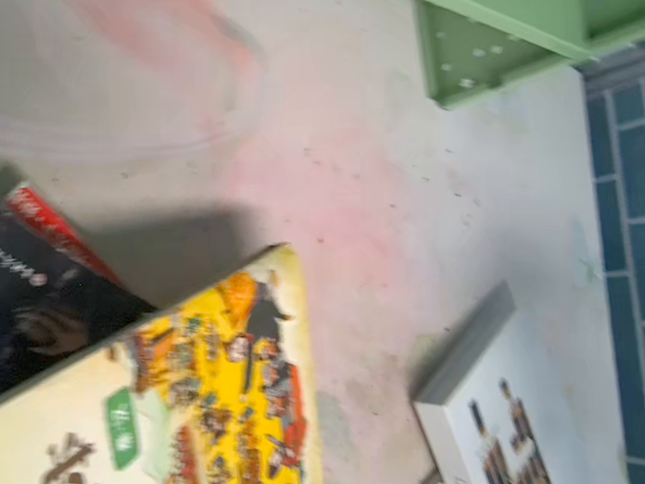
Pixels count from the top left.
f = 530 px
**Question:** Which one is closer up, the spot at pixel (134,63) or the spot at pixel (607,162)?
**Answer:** spot at pixel (134,63)

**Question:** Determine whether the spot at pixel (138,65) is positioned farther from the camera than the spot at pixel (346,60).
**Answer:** No.

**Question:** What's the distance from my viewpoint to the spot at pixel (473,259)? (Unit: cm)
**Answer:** 54.6

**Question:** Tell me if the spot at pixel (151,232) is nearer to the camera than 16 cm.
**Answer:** No.

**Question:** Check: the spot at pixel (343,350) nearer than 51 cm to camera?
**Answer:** Yes.

